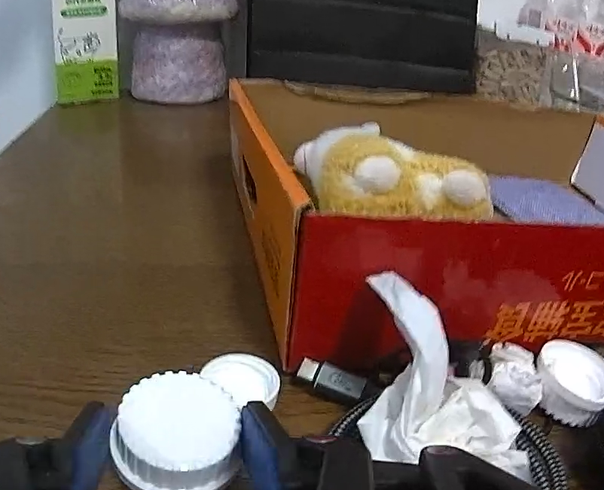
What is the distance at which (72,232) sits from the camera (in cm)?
31.6

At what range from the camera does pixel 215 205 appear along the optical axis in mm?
369

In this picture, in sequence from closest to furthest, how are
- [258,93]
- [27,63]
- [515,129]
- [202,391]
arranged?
1. [202,391]
2. [258,93]
3. [515,129]
4. [27,63]

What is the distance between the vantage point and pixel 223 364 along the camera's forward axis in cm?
21.1

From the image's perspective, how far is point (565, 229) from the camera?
20.8cm

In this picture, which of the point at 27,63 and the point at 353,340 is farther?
the point at 27,63

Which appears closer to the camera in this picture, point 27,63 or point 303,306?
point 303,306

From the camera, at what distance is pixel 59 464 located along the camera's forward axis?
96mm

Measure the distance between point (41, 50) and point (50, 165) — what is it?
0.34 m

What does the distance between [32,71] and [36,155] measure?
1.012 ft

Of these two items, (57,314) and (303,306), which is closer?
(303,306)

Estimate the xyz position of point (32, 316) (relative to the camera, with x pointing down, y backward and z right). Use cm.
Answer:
(3.3, -24.0, -12.5)

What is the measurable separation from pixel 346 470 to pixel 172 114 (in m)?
0.52

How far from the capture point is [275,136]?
405 millimetres

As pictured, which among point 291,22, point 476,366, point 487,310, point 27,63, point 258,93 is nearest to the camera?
point 476,366

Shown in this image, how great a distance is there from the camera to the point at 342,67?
602 mm

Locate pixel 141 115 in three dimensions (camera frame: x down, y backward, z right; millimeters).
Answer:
(-136, -557, -163)

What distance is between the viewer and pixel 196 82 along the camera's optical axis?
599 millimetres

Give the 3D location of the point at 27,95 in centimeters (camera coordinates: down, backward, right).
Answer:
(-20.9, -67.7, -36.1)

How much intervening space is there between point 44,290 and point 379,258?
0.17 meters

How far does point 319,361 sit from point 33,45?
635 mm

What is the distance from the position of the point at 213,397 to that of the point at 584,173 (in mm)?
435

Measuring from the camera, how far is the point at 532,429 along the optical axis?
185 millimetres
